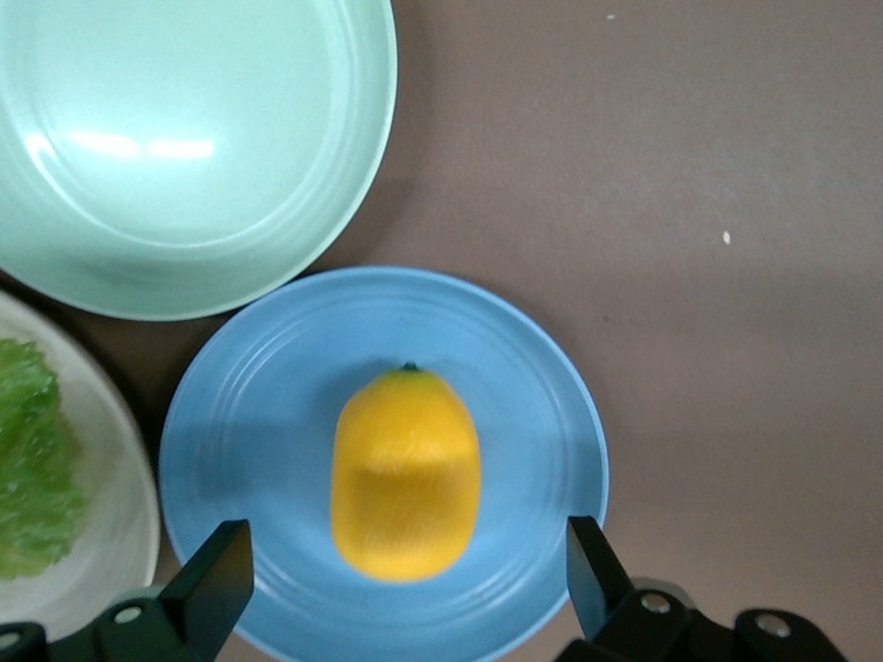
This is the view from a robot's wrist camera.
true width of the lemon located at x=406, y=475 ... 56mm
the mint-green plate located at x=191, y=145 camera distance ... 219mm
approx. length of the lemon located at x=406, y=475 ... 83mm
